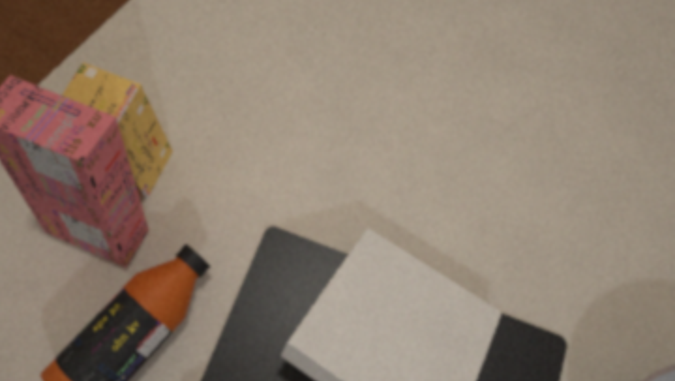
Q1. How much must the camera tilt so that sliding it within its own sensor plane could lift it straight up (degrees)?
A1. 69°

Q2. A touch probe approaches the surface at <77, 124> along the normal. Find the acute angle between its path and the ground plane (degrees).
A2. 78°

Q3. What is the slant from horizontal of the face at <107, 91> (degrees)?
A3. 0°

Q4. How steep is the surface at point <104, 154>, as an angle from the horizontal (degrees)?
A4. 90°

